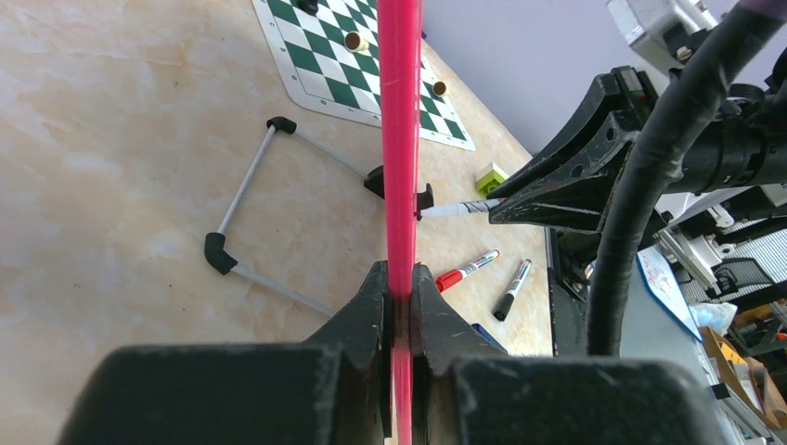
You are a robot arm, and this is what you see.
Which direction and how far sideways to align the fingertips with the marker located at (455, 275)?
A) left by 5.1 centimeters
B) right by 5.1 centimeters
B
